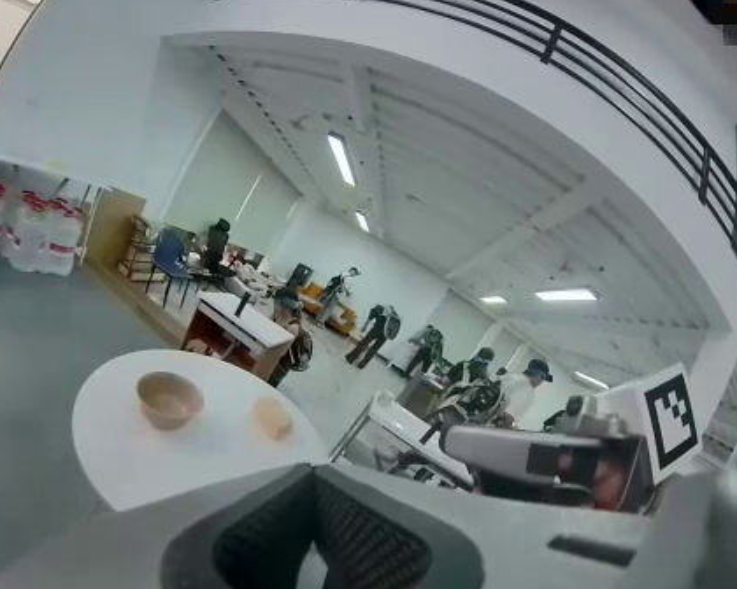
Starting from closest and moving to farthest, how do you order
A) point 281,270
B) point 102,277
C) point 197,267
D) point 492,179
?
point 102,277 < point 492,179 < point 197,267 < point 281,270

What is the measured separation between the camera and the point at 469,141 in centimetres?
220.8

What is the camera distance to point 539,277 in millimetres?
3777

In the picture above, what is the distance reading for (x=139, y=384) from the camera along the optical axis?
0.953ft

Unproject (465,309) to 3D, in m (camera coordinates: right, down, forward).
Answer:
(2.078, 0.284, 5.663)

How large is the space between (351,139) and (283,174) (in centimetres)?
253.1

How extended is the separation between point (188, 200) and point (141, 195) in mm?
867

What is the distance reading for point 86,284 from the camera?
4.600 feet

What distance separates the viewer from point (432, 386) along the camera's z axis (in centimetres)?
338.3

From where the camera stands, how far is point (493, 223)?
10.900ft

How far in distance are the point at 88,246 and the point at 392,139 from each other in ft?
11.559

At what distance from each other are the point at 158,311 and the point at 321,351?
9.502ft

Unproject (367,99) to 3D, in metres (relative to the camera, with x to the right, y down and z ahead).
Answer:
(0.061, -1.791, 2.225)

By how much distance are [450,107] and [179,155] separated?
9.922 ft

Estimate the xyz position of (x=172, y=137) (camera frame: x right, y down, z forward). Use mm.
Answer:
(-2167, -1979, 2417)

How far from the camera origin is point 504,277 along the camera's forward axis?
4.734 meters

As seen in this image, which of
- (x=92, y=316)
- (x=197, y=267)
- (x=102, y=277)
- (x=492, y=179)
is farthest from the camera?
(x=197, y=267)

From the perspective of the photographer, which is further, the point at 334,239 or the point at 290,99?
the point at 334,239

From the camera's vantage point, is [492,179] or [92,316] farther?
[492,179]

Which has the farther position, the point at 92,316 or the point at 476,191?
the point at 476,191

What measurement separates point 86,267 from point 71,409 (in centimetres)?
183.6

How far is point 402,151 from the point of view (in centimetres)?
299.5

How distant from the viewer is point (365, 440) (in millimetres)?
1921
